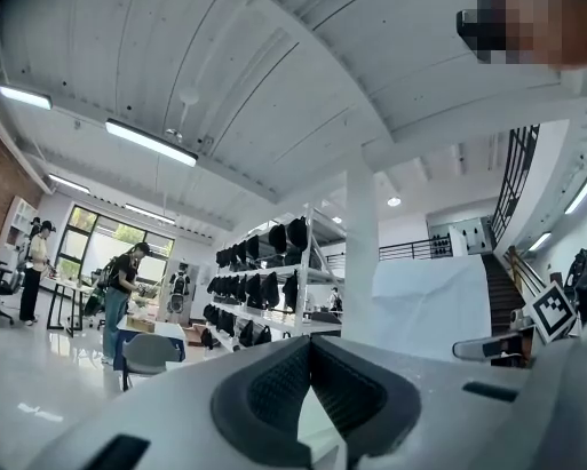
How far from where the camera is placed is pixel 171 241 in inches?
167.46

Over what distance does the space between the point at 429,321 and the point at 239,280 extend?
1.806 metres

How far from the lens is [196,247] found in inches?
183.57

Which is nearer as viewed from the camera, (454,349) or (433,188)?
(454,349)

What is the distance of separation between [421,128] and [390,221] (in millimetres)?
5867

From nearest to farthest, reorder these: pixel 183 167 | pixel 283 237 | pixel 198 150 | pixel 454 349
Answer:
pixel 454 349
pixel 283 237
pixel 198 150
pixel 183 167

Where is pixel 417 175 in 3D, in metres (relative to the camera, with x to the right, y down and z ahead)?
(3.489, -1.784, 4.175)

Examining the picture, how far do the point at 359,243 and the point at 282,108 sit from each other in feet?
4.866

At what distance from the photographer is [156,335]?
956 millimetres

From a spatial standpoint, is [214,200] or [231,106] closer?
[231,106]

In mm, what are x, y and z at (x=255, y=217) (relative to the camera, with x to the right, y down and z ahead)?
(-742, -343, 3375)

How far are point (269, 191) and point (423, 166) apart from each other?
14.111ft

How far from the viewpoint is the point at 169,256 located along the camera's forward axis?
4.144 meters

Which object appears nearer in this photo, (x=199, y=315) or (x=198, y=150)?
(x=198, y=150)

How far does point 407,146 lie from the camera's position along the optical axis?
53.89 inches

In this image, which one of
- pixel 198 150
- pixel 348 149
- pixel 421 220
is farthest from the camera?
pixel 421 220

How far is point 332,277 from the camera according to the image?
133.2cm

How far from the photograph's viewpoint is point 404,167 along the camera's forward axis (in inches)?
157.99

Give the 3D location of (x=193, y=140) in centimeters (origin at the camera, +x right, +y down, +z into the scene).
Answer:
(-126.1, -121.8, 192.2)

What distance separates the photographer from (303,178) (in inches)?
95.44

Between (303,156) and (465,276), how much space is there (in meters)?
2.140

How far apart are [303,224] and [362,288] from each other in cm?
66.2

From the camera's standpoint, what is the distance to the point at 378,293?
0.908 ft
